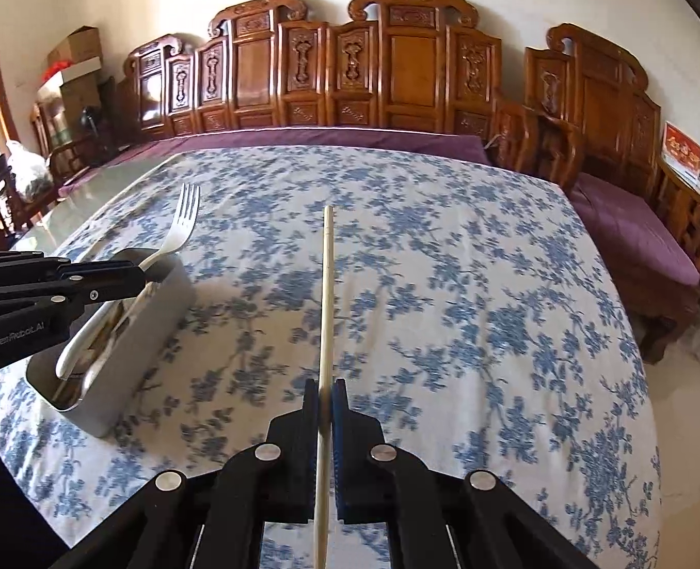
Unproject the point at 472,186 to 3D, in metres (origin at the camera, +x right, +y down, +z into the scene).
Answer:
(0.222, -0.179, 0.529)

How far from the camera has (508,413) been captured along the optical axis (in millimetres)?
227

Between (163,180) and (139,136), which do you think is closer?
(163,180)

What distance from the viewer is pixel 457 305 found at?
0.318 meters

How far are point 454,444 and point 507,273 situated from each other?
0.227 metres

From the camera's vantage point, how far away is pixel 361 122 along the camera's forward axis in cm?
120.6

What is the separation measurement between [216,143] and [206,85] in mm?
444

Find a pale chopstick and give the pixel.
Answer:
(328, 284)

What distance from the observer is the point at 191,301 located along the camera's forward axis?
1.055 ft

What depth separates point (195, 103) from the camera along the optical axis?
1315 millimetres

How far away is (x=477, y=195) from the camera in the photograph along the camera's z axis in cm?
50.3

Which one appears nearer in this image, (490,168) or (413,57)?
(490,168)

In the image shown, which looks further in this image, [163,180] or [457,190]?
[163,180]

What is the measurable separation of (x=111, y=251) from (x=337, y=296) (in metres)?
0.400

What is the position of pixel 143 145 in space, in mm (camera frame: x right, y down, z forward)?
(-1154, -835, 1421)

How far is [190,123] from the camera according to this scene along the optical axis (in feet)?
4.510

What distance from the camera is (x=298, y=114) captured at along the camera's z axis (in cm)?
124.7

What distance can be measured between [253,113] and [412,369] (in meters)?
1.437
